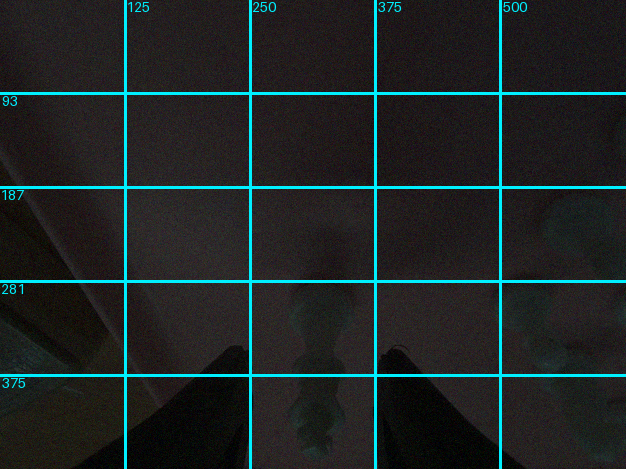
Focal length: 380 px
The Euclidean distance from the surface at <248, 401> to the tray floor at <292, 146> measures 62 millimetres.
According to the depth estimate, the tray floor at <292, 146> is 93 millimetres from the camera.
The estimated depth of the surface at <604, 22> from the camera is 75 millimetres.
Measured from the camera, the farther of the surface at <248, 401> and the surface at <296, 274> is the surface at <296, 274>.
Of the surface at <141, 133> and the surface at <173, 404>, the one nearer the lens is the surface at <173, 404>.
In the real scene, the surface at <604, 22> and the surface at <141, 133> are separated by 103 millimetres, point to point.
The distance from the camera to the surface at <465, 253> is 105 millimetres.
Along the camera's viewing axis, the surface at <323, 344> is 102 millimetres out.
